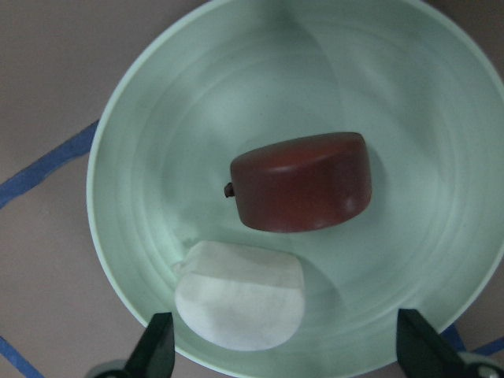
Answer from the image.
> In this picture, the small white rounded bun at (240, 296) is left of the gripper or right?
The small white rounded bun at (240, 296)? left.
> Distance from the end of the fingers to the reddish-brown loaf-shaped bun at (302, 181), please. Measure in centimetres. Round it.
My estimate: 6 centimetres.
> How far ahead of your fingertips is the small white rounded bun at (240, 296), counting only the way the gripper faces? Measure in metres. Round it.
About 0.01 metres along the axis.
